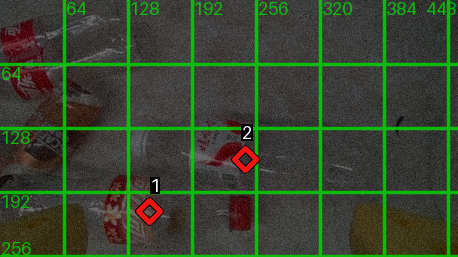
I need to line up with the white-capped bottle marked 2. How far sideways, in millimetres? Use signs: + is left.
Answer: -26
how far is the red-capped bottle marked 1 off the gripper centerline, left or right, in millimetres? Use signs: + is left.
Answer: 56
